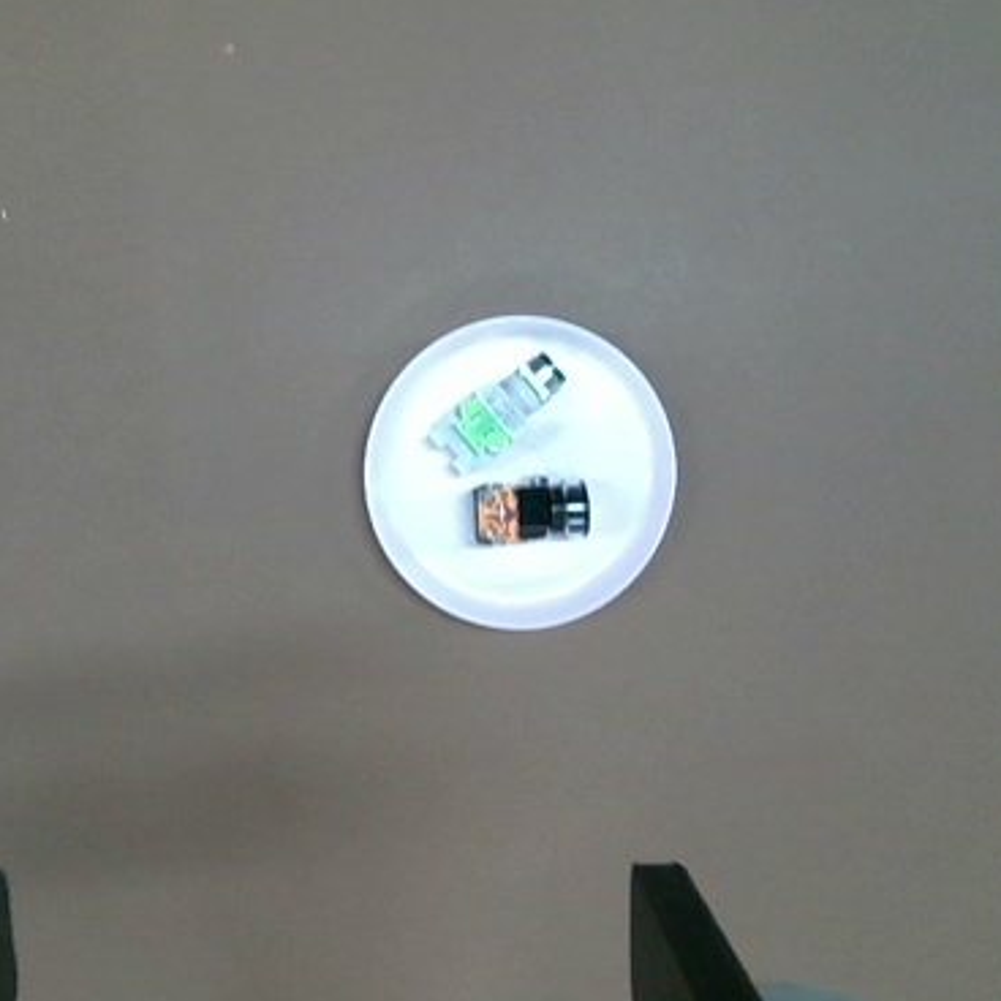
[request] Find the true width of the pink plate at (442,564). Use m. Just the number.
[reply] 0.186
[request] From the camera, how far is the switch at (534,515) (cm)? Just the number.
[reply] 61.3
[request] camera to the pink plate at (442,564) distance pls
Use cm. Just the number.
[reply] 64.1
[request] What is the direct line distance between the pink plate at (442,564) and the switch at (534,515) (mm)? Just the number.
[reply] 66
